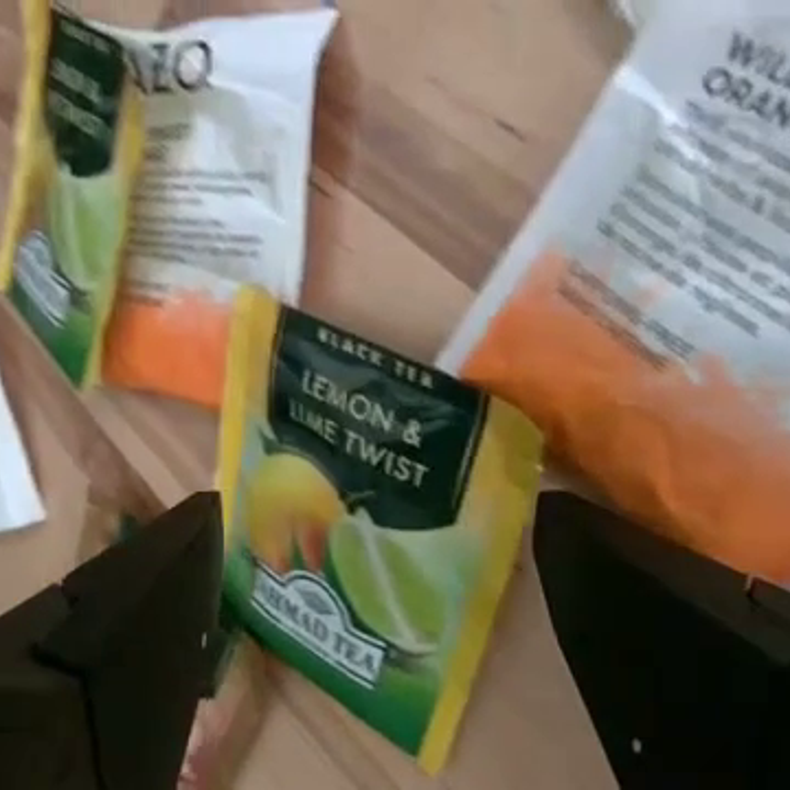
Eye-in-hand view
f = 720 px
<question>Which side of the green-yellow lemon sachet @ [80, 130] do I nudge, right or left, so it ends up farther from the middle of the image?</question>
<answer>right</answer>
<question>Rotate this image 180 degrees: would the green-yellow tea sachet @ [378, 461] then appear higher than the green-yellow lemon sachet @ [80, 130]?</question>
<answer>yes</answer>
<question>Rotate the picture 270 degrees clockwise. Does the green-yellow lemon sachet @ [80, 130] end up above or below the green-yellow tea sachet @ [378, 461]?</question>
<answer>below</answer>
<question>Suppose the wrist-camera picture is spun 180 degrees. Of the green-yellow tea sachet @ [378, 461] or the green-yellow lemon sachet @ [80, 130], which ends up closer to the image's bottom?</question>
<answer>the green-yellow lemon sachet</answer>
